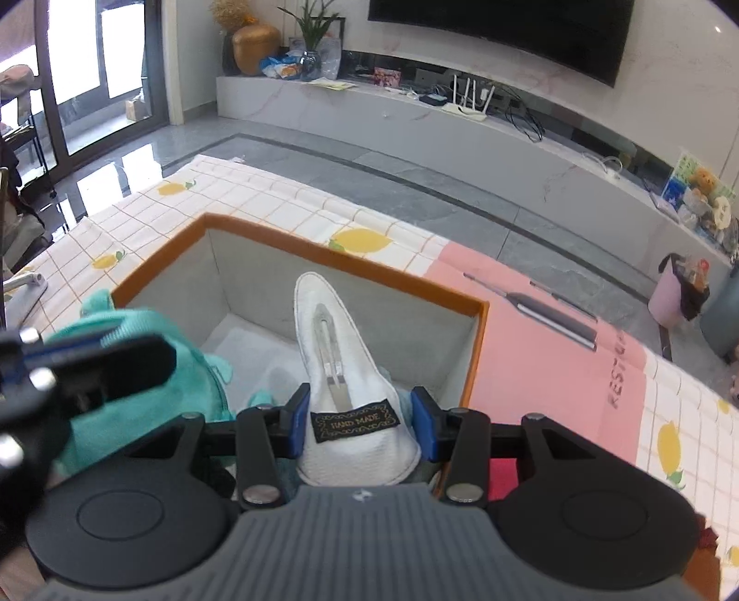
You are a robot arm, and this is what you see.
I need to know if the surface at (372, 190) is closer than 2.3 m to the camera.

Yes

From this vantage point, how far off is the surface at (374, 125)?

It's roughly 1492 mm from the lens.

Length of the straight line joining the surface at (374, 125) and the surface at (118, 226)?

Best guess: 1397 mm.

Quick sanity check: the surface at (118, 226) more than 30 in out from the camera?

No

